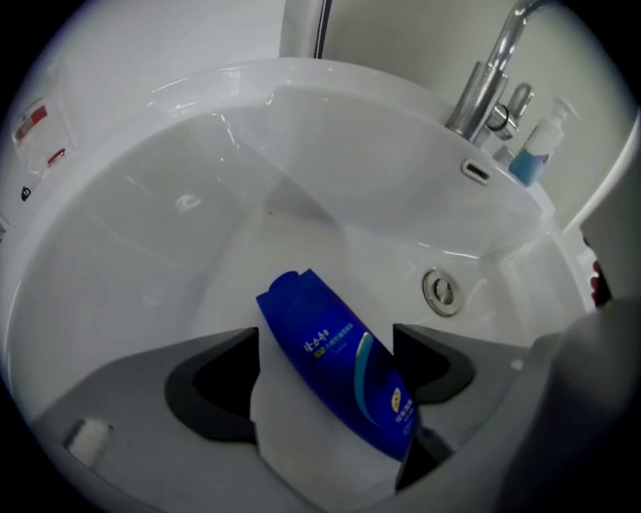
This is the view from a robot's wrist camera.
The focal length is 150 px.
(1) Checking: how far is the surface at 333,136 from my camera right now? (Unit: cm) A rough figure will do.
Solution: 12 centimeters
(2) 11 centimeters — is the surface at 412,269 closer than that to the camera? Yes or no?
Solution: No
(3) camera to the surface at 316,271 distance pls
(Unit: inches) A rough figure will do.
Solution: 6 inches
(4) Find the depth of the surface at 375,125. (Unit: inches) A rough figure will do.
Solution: 4 inches
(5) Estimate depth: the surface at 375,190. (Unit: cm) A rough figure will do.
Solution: 15 centimeters
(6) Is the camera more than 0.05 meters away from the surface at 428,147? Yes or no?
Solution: Yes
